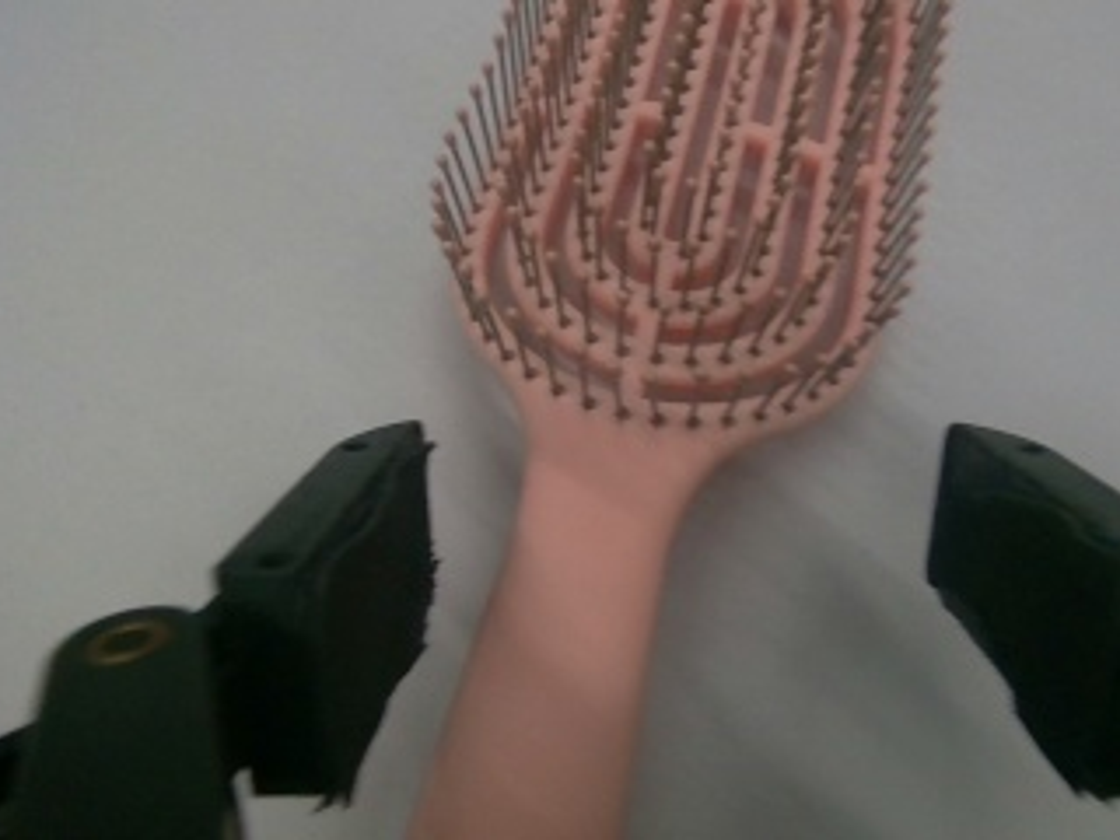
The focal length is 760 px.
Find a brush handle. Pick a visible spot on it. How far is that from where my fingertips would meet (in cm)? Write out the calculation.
Where the fingertips would meet: at (674, 464), depth ≈ 11.2 cm
Brush handle: at (530, 771), depth ≈ 8.7 cm
Forward = object depth − fingertip depth = 8.7 − 11.2 = -2.5 cm
Right of the fingertips ≈ -1.8 cm
Down from the fingertips ≈ 3.4 cm
Distance = √(forward² + right² + down²) = √((-2.5)² + (-1.8)² + 3.4²) = 4.6 cm
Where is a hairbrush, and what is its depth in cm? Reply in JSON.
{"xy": [680, 187], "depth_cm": 11.8}
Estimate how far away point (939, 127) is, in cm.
14.3
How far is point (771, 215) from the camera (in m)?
0.113
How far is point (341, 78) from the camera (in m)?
0.148
